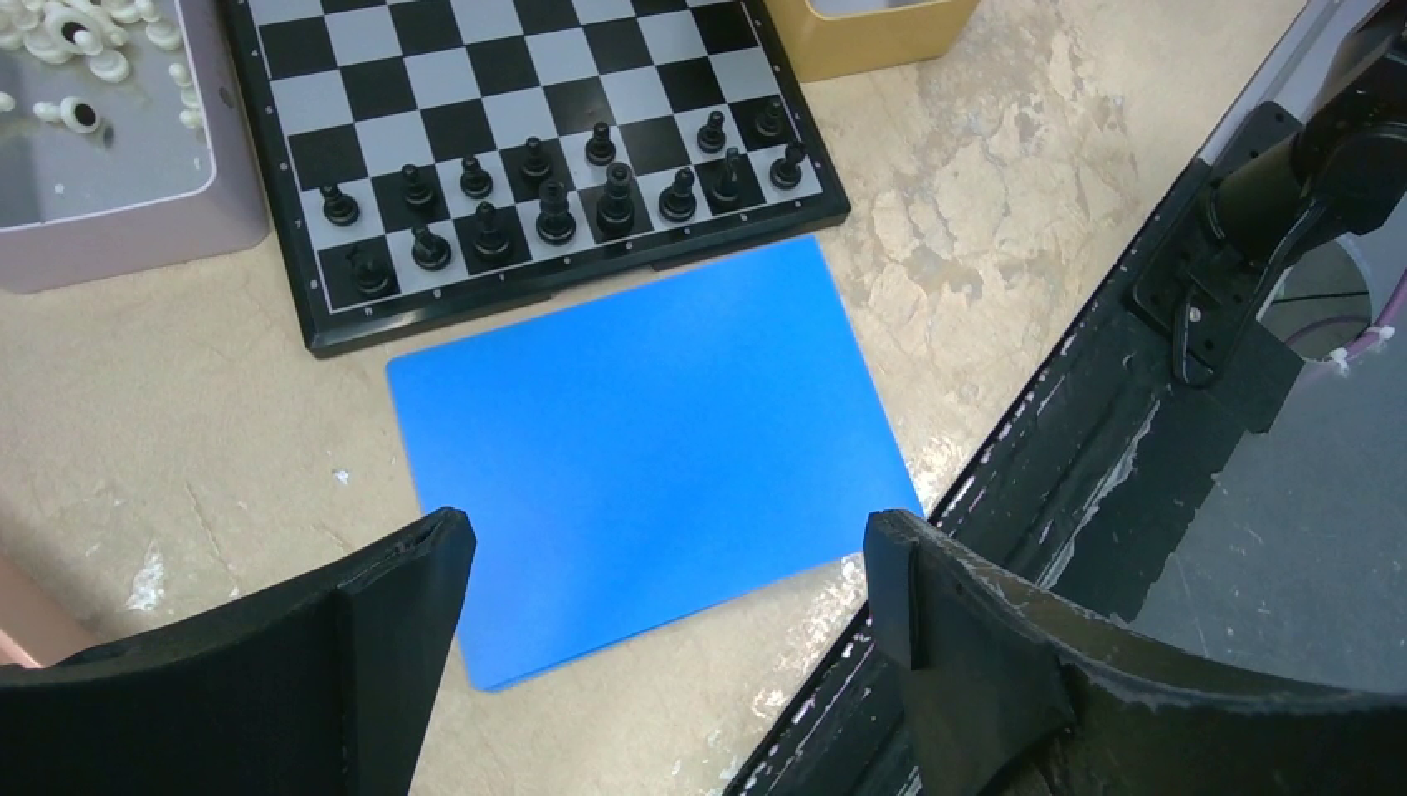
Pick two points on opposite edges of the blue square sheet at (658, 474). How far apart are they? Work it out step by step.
Real size: about 15.8 cm
Edges: (605, 297), (699, 610)
Apparent size = sqrt((699 - 605)^2 + (610 - 297)^2) = 327 px
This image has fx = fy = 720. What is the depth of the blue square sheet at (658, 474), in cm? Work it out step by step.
Depth = focal length * real size / apparent size = 720 * 15.8 / 327 = 34.8 cm
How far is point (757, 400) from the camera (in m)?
0.35
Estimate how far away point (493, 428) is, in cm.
33.6
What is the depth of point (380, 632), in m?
0.10
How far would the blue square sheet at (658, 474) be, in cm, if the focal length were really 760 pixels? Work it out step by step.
Depth = focal length * real size / apparent size = 760 * 15.8 / 327 = 36.7 cm
